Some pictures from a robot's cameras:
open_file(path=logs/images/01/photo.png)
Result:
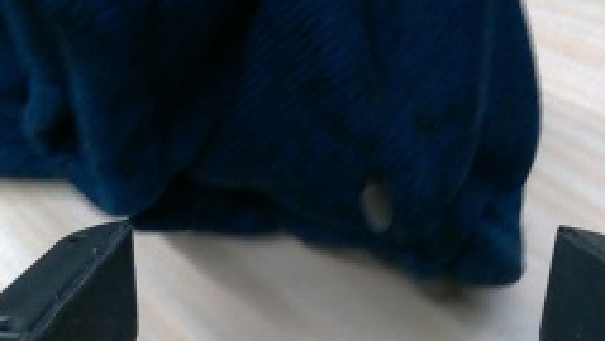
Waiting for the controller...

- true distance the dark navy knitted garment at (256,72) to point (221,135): 1.9 centimetres
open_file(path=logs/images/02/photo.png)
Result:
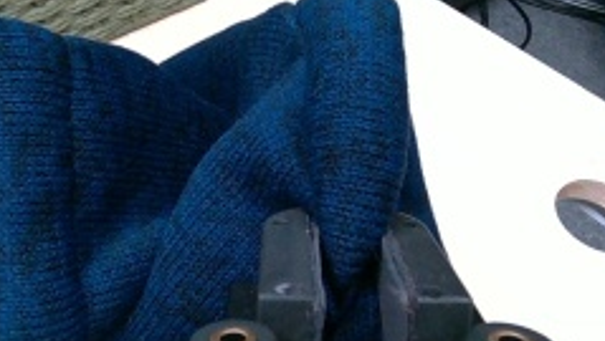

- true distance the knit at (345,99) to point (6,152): 6.0 centimetres
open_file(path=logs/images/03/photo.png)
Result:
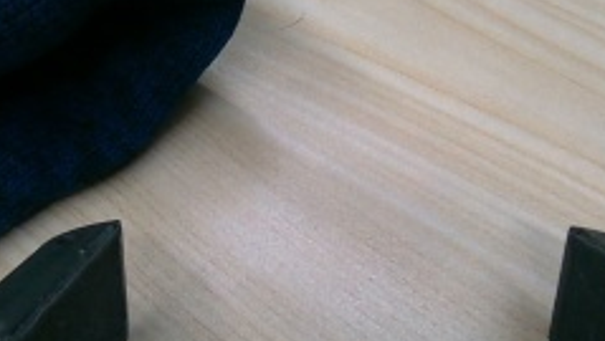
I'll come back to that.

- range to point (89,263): 7.2 centimetres
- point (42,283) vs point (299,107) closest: Point (42,283)
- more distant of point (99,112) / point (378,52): Point (378,52)
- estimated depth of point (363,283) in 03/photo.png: 10.8 centimetres
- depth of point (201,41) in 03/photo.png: 11.7 centimetres
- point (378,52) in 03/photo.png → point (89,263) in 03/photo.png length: 9.5 centimetres
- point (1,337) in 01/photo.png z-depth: 5.9 centimetres
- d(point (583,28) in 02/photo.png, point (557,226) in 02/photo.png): 150.9 centimetres
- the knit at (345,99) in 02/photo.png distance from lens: 9.6 centimetres
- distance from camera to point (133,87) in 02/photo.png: 12.0 centimetres
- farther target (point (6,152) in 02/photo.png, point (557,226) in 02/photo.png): Point (557,226) in 02/photo.png
